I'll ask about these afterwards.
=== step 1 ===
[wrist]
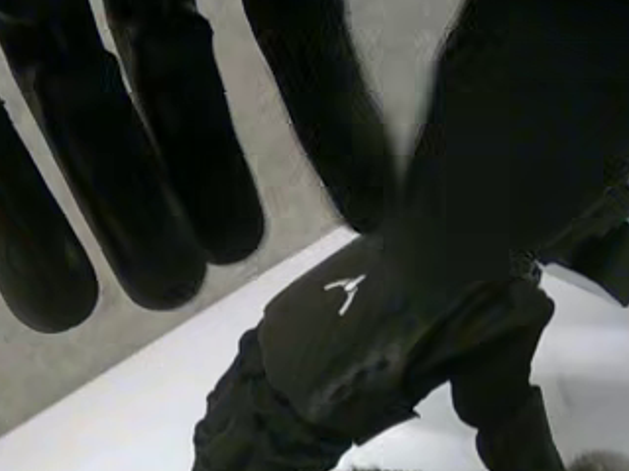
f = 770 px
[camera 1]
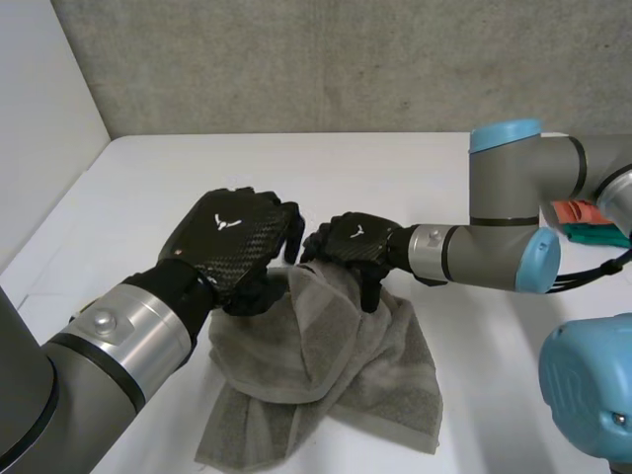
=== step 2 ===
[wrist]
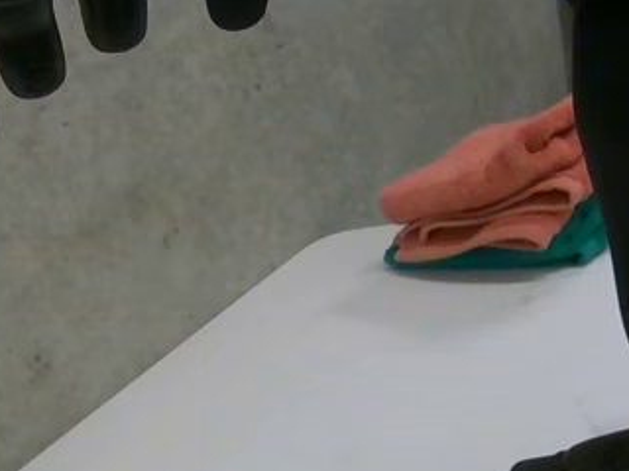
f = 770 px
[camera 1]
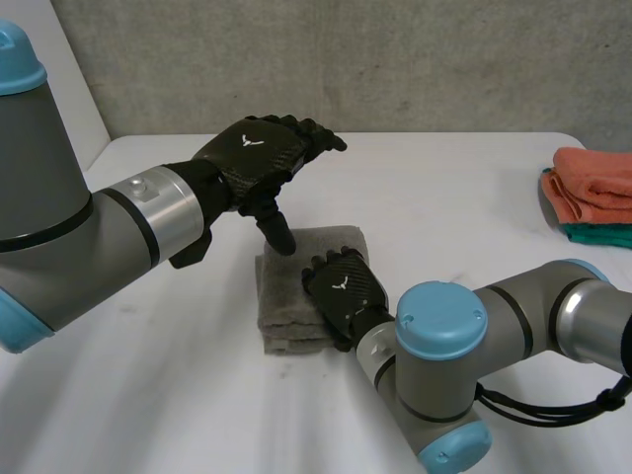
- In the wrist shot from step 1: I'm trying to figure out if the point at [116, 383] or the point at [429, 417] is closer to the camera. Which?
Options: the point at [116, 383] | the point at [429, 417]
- the point at [429, 417]
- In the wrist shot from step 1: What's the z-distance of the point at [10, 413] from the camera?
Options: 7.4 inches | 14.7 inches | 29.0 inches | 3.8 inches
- 29.0 inches
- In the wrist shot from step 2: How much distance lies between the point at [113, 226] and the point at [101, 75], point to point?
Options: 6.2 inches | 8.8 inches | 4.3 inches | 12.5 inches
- 6.2 inches
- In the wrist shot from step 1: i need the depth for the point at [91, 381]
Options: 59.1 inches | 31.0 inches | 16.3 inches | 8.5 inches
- 31.0 inches
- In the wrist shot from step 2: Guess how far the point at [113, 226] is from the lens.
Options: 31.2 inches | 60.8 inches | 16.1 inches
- 31.2 inches
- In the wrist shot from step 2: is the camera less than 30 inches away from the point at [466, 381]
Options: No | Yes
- Yes
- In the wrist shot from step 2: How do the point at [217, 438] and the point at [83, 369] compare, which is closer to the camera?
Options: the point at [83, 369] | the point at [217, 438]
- the point at [217, 438]
